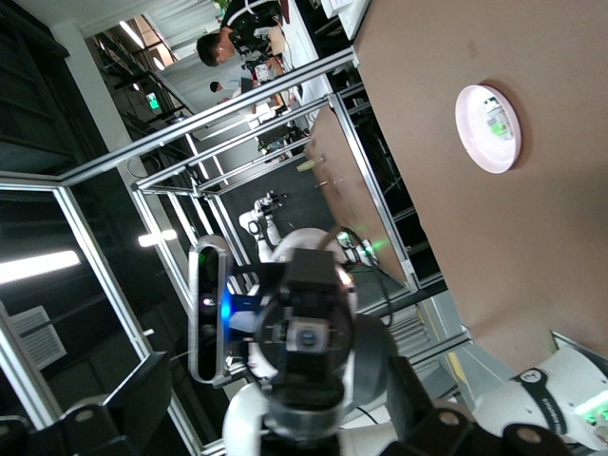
Report the depth value at the surface at 452,266. In mm, please. Answer: 1267
What margin of depth does the surface at 11,341 have over the surface at 291,337 in mm? Answer: 647
Estimate the camera's range to the surface at 537,214. In mm, please. Answer: 709
